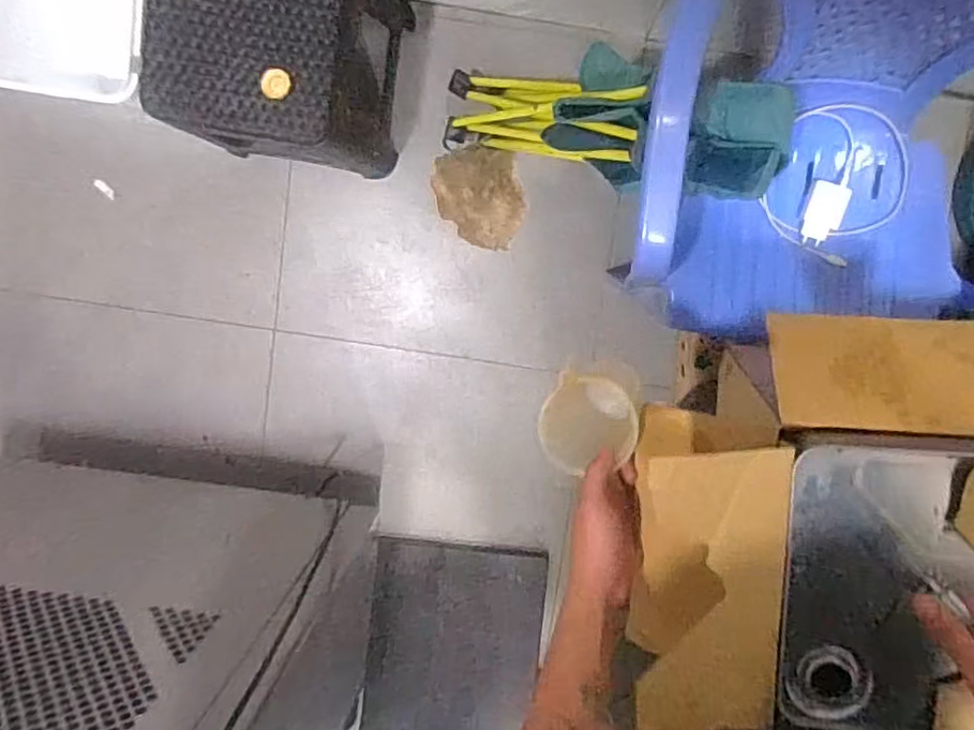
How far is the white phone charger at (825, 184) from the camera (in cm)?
85.1
